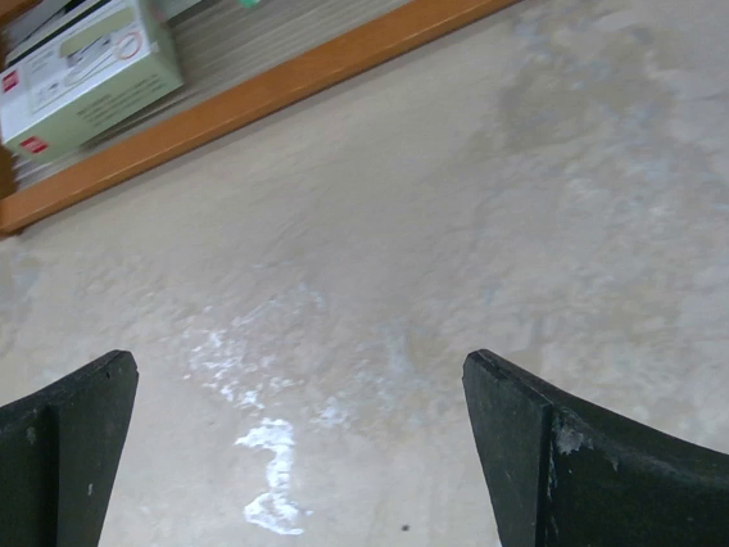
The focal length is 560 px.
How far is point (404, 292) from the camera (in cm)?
28.3
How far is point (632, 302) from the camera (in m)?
0.246
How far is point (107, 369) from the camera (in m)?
0.130
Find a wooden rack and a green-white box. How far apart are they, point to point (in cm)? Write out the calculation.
Wooden rack: at (289, 94), depth ≈ 30.6 cm
Green-white box: at (86, 69), depth ≈ 31.3 cm
Difference in the image plane ≈ 11.7 cm
Depth difference = 31.3 − 30.6 = 0.7 cm
Total distance = √(difference in the image plane² + depth difference²) = √(11.7² + 0.7²) = 11.7 cm
